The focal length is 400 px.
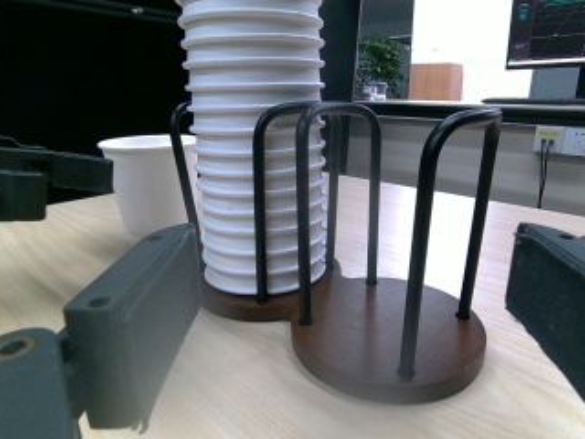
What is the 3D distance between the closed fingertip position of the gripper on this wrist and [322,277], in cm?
17.0

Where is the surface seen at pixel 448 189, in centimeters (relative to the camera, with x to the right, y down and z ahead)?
(62.2, -12.0, 153.8)

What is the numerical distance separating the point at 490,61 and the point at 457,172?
9.315ft

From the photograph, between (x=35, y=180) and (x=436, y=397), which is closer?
(x=436, y=397)

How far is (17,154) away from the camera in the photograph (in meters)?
0.26

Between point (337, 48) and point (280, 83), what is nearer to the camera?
point (280, 83)

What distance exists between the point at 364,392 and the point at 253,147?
0.14 meters

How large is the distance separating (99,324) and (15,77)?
1.30 metres

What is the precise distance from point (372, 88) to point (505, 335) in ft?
6.36

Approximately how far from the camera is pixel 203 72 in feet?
0.74

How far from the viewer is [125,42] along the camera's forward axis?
1.24 meters

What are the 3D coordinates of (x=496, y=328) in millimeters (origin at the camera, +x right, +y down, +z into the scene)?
(122, 65, 229)

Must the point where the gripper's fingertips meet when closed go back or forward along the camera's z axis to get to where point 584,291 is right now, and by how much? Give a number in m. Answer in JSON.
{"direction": "back", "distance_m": 0.051}

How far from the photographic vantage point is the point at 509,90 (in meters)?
3.57

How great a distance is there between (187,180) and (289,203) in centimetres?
8.0

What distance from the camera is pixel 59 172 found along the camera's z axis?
281mm

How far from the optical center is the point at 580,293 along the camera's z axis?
2.41 inches

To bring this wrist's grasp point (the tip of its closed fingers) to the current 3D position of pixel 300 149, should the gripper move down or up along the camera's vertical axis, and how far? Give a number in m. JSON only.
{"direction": "up", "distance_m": 0.041}

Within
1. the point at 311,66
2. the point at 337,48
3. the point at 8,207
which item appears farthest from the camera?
the point at 337,48

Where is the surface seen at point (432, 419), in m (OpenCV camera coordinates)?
(0.061, 0.088, 0.169)

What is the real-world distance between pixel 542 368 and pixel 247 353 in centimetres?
15.4

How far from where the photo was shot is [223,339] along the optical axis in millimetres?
233

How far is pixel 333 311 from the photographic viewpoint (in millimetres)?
235

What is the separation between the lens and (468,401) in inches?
6.98

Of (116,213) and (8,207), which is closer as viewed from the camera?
(8,207)

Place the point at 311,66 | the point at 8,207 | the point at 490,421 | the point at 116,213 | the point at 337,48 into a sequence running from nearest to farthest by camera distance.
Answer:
the point at 490,421
the point at 8,207
the point at 311,66
the point at 116,213
the point at 337,48

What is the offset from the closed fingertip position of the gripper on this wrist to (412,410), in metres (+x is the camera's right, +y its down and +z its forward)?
(0.037, 0.080, 0.063)
